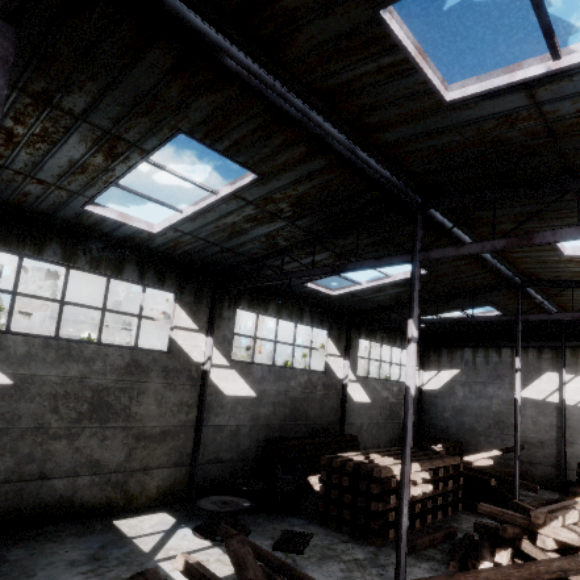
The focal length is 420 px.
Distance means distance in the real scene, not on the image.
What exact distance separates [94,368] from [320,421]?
10.2 meters

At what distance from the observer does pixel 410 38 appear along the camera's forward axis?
564 cm

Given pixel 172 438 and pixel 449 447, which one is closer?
pixel 172 438

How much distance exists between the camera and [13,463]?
10595 millimetres

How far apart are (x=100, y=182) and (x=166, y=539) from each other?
8.78 meters

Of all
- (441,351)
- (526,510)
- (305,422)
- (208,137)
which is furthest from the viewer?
(441,351)

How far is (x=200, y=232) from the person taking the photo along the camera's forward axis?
12.2 m

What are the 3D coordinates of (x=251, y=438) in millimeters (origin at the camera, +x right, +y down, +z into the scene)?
(-1436, 5775, 15862)

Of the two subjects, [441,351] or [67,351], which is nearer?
[67,351]

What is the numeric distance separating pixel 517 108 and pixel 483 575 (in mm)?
6563

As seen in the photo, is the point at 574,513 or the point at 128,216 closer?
the point at 574,513

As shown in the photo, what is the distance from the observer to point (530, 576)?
4839 mm

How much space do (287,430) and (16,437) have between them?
9.61 meters

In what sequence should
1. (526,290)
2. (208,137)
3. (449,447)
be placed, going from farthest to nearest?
(449,447) > (526,290) > (208,137)

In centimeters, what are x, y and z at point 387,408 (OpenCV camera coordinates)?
(548, 669, 2272)

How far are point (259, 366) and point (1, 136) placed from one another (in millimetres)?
10781

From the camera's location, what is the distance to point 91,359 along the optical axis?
12.2 metres

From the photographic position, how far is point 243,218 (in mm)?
11342

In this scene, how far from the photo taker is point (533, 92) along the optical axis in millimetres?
5876

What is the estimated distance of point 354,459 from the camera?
501 inches

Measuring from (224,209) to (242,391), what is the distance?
7.62 meters

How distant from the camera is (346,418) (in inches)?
790

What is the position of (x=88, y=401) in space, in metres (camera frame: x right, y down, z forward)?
(-5.62, 3.20, 11.98)
